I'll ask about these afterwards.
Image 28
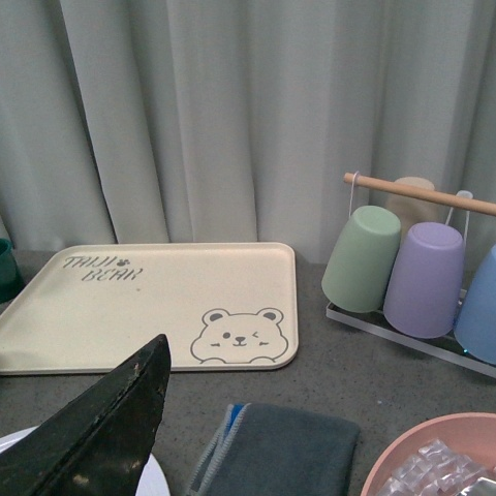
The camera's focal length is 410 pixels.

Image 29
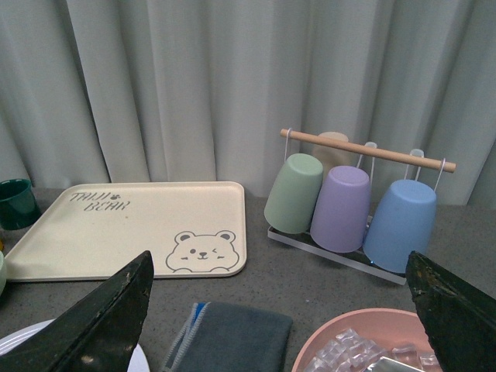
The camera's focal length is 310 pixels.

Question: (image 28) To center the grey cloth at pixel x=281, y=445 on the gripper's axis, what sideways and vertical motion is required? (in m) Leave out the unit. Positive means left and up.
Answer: [0.022, -0.260]

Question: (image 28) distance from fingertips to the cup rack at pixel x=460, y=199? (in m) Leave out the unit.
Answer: 0.436

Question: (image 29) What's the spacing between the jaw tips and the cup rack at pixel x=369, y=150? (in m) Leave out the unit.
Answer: 0.434

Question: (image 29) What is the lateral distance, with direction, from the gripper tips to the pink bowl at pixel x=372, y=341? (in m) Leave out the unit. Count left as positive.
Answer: -0.111

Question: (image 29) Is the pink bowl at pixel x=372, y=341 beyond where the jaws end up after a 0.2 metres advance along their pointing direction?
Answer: No

